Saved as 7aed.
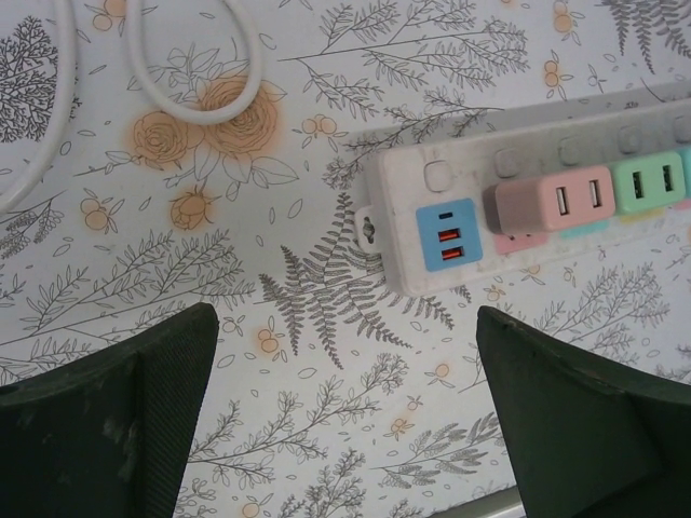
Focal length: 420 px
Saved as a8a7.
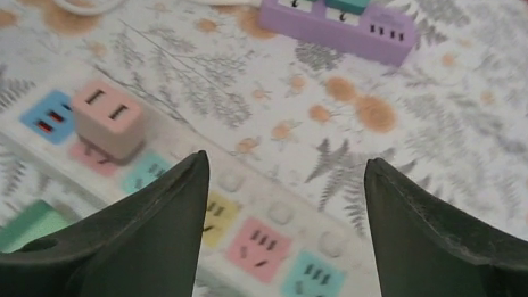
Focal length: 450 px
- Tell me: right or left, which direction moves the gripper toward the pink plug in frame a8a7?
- left
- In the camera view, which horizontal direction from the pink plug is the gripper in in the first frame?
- left
